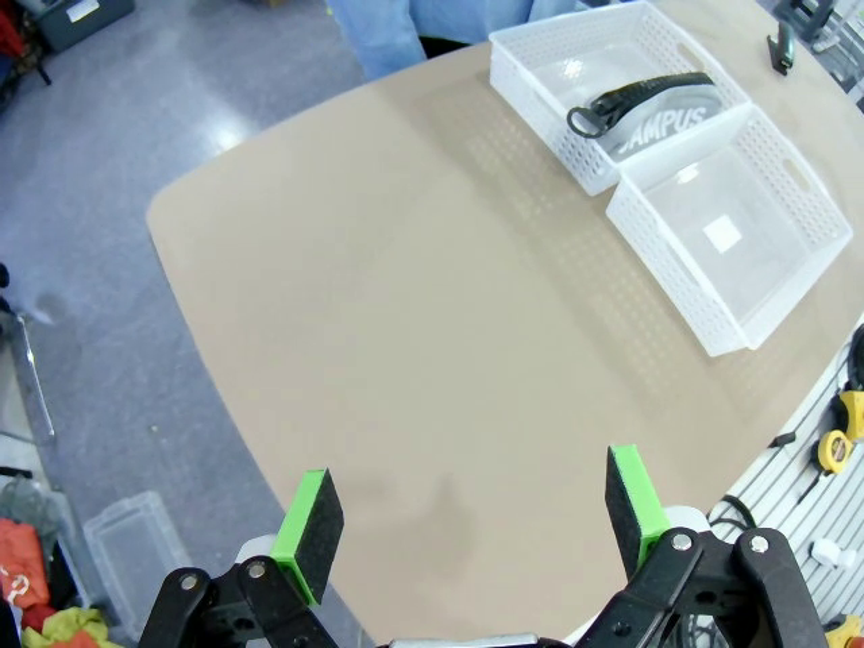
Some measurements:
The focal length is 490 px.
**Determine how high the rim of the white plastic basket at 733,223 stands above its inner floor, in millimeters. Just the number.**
72

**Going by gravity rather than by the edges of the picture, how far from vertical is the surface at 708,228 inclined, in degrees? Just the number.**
89

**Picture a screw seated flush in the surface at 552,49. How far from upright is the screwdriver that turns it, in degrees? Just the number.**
82

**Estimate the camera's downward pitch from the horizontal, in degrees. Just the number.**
72

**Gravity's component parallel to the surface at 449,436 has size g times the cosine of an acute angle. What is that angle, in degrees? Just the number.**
90

